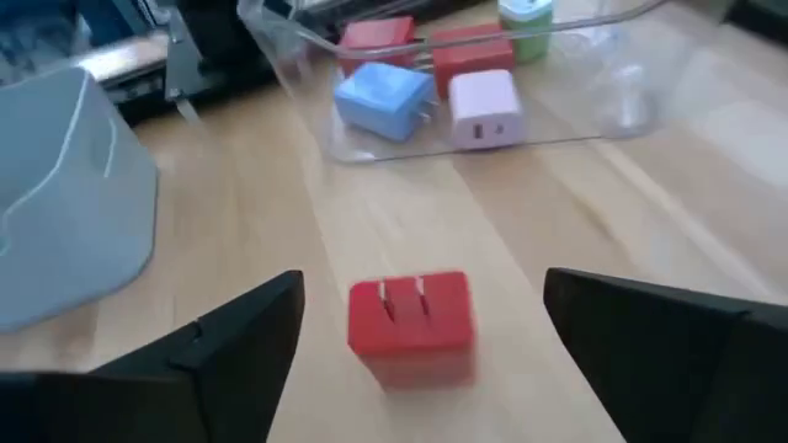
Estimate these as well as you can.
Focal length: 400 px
[INFO] the grey-blue bin at (62,196) left/right of gripper: Left
[INFO] fingertip-to-red block at (410,316) displacement: 0.004 m to the left / 0.027 m down / 0.027 m forward
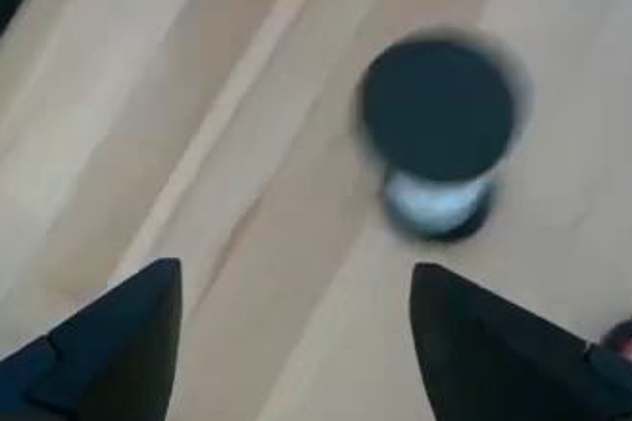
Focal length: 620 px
[INFO] the black-capped white sand timer left/right of gripper: Right
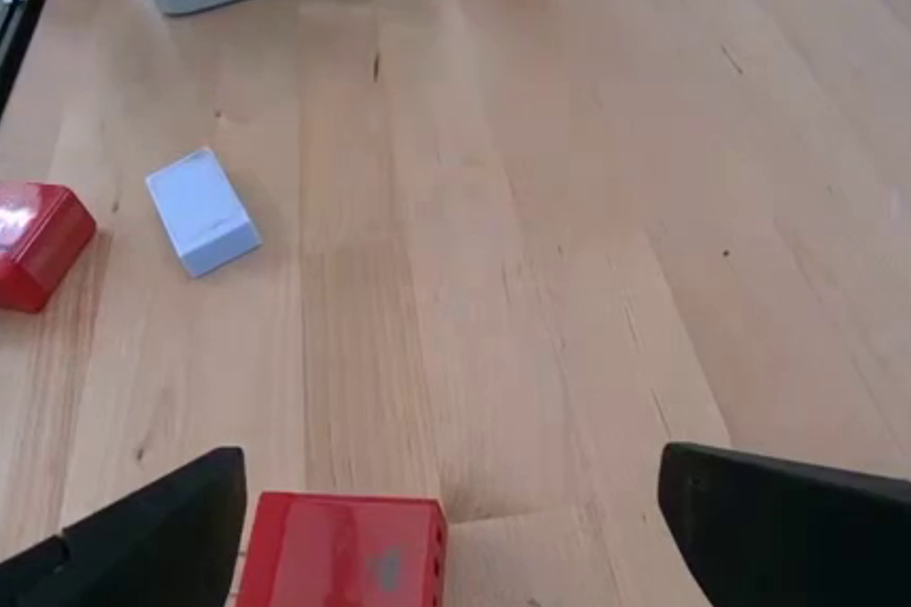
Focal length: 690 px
[INFO] the red block left/right of gripper: Left
